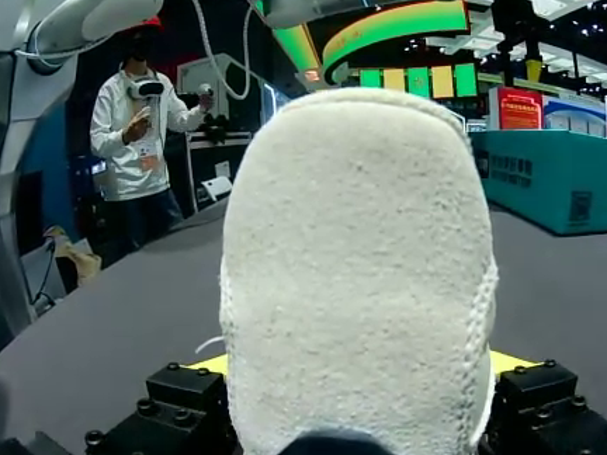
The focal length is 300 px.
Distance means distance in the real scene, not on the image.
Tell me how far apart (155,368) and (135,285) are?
163 mm

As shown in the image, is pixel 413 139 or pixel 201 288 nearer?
pixel 413 139

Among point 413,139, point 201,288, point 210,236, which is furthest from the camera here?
point 210,236

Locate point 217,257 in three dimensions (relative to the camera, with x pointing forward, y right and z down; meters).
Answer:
(0.355, -0.107, 0.035)

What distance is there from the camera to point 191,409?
68 millimetres

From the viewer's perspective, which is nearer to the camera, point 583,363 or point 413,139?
point 413,139

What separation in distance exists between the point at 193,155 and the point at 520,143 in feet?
6.677

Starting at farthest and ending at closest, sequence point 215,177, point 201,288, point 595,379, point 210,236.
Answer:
point 215,177 > point 210,236 > point 201,288 > point 595,379

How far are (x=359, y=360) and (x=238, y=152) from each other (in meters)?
2.651

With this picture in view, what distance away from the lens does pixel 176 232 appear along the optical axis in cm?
50.5

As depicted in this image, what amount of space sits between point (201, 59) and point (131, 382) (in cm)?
561.2

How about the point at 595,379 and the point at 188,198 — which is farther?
the point at 188,198

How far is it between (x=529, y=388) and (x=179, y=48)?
18.966ft

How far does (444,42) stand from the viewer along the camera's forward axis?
5765 millimetres

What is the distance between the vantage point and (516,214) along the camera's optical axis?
390 mm

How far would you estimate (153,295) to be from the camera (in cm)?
26.5

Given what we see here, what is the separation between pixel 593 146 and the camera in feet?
0.761

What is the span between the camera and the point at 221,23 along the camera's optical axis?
4236mm

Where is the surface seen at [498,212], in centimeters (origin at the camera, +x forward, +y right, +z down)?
(41.1, 31.3, -2.8)

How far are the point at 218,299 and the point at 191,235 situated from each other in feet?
0.835

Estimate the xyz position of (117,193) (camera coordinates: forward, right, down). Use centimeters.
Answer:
(111.5, -82.4, -15.6)

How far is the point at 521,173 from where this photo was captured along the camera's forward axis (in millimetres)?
363

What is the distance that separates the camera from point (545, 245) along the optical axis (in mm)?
261
